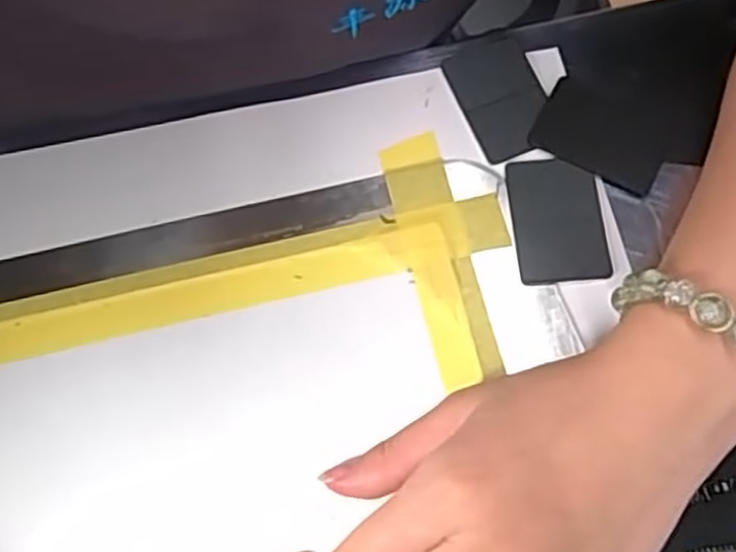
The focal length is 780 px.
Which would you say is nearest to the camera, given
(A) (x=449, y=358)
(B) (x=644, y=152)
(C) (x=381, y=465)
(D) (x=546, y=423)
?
(D) (x=546, y=423)

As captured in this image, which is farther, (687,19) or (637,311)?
(687,19)

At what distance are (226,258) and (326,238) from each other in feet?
0.129

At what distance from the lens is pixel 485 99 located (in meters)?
0.323

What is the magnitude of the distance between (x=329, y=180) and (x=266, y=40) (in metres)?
0.061

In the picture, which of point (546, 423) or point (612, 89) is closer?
point (546, 423)

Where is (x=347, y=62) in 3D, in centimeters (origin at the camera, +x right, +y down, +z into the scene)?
(-0.8, -9.0, 32.8)

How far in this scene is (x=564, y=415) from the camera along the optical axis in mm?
230

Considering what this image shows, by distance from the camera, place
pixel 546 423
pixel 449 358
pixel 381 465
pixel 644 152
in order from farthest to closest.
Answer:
pixel 644 152, pixel 449 358, pixel 381 465, pixel 546 423

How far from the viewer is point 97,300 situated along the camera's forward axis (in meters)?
0.305

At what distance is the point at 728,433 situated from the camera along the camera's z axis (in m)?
0.232

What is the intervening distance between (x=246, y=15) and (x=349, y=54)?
60mm

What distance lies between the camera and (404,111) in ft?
1.073

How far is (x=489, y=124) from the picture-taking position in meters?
0.318

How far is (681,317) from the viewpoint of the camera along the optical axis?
9.30 inches

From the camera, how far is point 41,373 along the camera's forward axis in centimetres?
29.8

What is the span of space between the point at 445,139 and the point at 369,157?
0.032 metres

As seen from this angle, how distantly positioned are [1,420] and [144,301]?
66mm

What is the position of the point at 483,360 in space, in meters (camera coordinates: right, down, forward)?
(0.043, 0.031, 0.286)

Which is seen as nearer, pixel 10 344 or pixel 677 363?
pixel 677 363

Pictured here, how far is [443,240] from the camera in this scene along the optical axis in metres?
0.302

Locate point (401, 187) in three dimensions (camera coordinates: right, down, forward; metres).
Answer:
(0.013, -0.036, 0.312)

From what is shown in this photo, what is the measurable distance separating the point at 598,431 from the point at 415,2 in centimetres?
17.5
